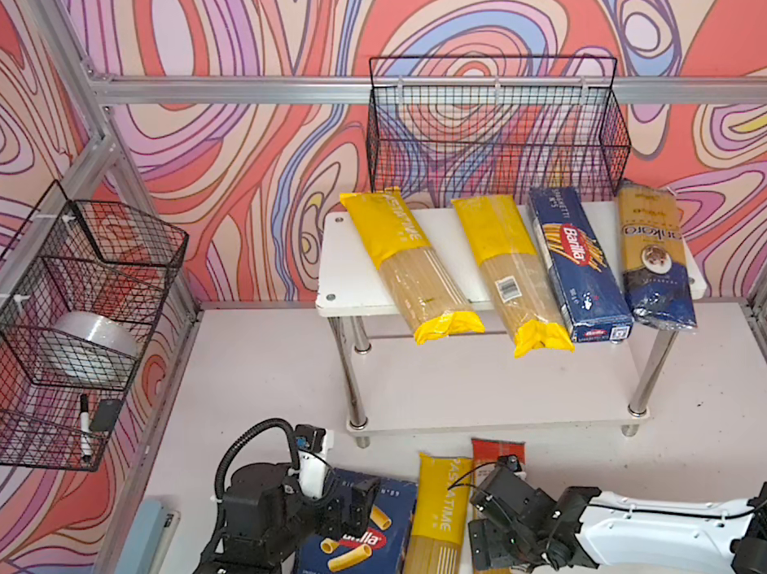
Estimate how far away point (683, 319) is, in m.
0.705
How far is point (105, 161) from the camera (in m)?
0.930
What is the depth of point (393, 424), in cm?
97.4
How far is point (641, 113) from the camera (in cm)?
99.1
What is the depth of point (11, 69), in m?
0.771
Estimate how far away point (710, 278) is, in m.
1.250
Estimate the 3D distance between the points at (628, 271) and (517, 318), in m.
0.179
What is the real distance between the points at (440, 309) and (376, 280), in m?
0.124
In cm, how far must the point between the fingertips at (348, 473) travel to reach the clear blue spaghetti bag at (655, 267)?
49.7
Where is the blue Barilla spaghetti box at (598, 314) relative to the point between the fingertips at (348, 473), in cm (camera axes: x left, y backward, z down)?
-31.5, 15.2, -21.4
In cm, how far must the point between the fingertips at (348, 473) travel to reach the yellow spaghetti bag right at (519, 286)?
35.8
